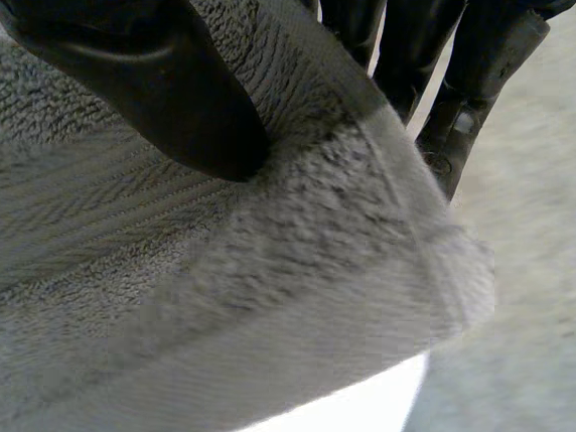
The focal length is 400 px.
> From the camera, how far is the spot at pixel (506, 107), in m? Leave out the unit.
0.509
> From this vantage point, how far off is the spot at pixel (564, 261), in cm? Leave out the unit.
51.9
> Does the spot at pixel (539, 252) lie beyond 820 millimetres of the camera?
No.
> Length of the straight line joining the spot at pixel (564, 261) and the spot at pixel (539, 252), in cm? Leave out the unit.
3.2
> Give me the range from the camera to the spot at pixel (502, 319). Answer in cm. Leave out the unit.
58.1
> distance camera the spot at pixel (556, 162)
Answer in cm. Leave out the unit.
49.6
